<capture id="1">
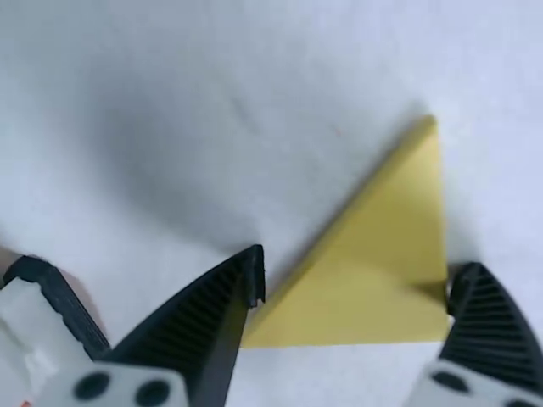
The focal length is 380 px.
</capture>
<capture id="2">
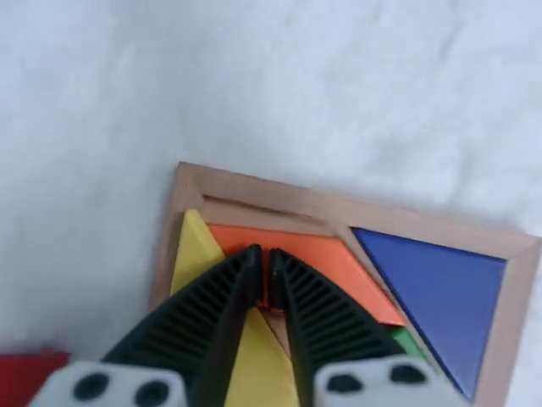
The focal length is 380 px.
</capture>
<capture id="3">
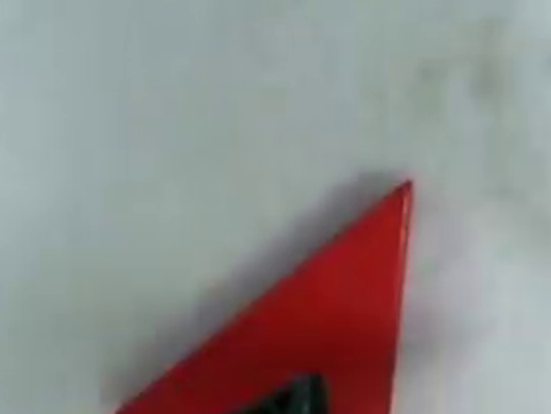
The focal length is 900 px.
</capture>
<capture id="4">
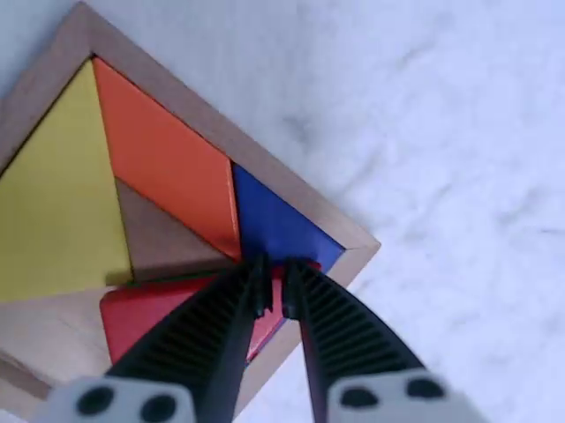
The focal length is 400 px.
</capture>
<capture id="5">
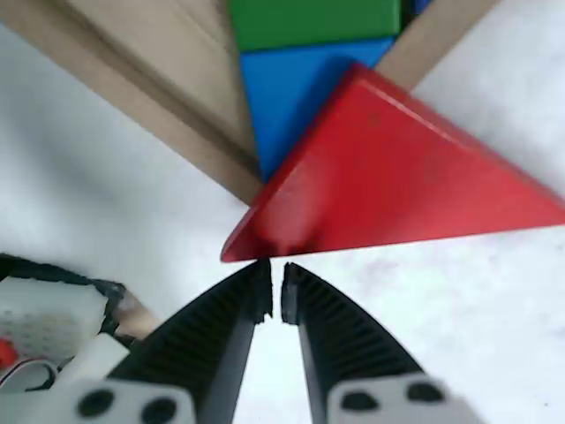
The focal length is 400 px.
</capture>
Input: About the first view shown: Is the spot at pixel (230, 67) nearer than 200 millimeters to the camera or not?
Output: yep
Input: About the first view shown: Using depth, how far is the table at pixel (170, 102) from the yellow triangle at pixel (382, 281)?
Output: 95 millimeters
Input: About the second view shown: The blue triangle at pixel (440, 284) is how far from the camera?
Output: 124 millimeters
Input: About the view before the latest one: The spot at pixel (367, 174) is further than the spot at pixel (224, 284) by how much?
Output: 26 millimeters
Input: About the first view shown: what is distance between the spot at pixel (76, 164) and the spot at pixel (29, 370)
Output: 103 millimeters
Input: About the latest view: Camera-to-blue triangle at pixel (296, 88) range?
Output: 97 millimeters
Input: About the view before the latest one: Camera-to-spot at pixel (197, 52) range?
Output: 123 millimeters
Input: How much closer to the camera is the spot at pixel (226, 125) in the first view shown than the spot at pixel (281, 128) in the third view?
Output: 42 millimeters
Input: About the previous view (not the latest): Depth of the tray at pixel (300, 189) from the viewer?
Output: 130 millimeters
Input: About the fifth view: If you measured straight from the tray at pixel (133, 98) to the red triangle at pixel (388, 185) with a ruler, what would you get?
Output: 71 millimeters
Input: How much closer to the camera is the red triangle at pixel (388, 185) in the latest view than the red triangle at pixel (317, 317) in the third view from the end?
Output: 52 millimeters
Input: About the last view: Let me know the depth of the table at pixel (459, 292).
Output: 132 millimeters
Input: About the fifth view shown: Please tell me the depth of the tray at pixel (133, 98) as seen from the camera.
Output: 107 millimeters
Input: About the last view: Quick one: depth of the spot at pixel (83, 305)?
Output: 162 millimeters
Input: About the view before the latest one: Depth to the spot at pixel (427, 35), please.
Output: 133 millimeters
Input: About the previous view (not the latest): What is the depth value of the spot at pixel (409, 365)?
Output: 82 millimeters
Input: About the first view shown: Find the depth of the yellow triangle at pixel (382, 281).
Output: 138 millimeters
